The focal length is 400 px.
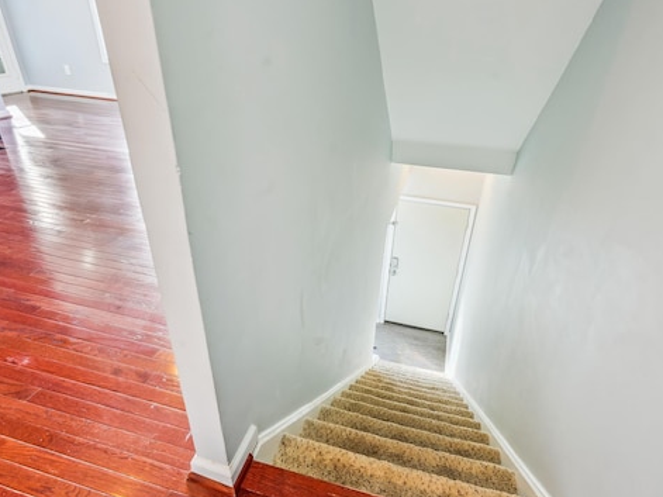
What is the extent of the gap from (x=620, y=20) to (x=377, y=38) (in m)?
1.00

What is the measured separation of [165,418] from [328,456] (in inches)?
23.1

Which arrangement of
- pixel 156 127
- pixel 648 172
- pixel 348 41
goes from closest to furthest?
pixel 156 127, pixel 648 172, pixel 348 41

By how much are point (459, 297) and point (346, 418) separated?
3.36m

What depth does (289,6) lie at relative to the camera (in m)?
0.98

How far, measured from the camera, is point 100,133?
4.60 meters

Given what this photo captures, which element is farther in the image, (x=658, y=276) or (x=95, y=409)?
(x=95, y=409)

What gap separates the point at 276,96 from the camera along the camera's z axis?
39.4 inches

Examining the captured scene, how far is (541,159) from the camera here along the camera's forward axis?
2035 millimetres

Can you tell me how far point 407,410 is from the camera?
2504 mm

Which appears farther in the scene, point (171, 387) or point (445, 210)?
point (445, 210)

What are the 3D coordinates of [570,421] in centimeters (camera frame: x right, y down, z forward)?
(74, 53, 123)

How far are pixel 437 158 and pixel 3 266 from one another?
2.67m

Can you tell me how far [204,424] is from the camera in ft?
3.62

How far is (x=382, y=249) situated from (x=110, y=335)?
217cm

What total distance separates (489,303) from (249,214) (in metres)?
2.34

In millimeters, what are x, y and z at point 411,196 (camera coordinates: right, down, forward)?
(942, -610, 4660)

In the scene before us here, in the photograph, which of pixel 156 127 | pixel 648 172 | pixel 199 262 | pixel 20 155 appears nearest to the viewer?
pixel 156 127

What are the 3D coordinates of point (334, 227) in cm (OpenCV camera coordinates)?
(2, -9, 176)

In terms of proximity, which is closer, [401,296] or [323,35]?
[323,35]

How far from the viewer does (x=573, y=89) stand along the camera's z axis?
1.64 meters

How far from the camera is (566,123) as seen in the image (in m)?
1.69

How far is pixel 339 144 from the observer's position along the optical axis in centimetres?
161
